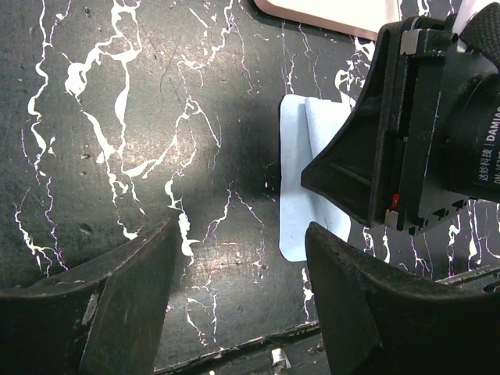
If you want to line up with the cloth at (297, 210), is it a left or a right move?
right

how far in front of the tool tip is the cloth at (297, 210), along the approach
65 millimeters

